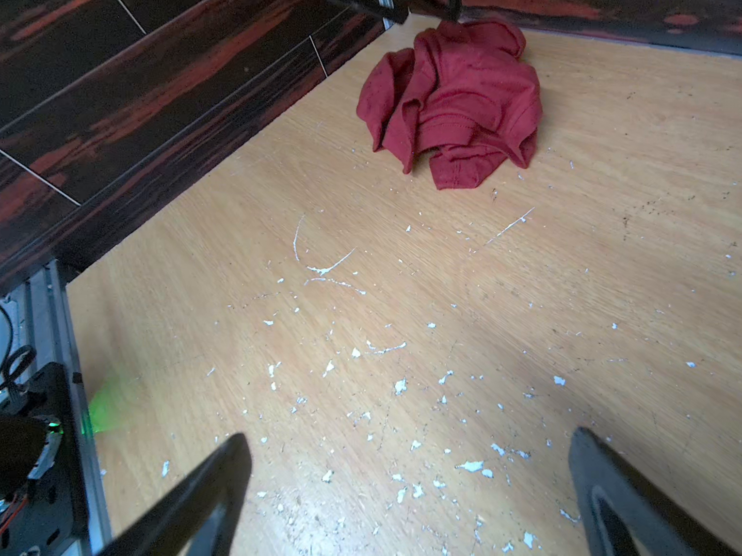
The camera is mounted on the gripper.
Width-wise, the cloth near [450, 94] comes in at 190 mm.
